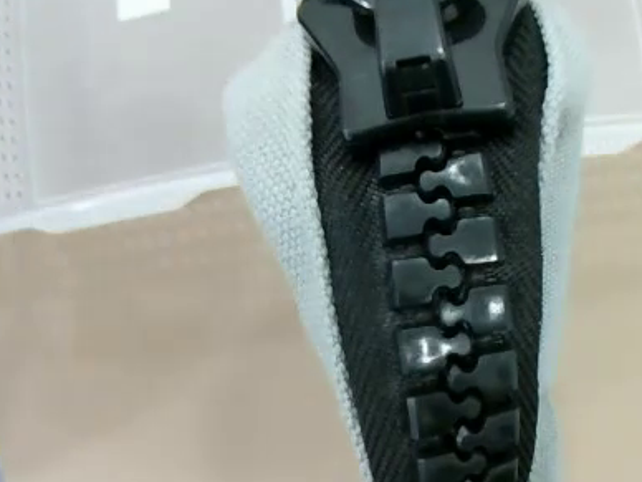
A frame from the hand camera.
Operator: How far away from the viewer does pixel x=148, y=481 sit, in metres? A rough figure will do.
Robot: Approximately 0.38 metres.
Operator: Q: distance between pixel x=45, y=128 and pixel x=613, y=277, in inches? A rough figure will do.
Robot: The distance is about 15 inches.
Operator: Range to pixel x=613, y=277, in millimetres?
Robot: Somewhere near 336 millimetres.
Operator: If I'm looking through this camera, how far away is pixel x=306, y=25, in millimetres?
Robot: Approximately 88 millimetres.
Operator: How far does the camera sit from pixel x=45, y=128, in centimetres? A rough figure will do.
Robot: Roughly 36 centimetres from the viewpoint.
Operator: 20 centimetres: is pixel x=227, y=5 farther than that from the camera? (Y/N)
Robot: Y
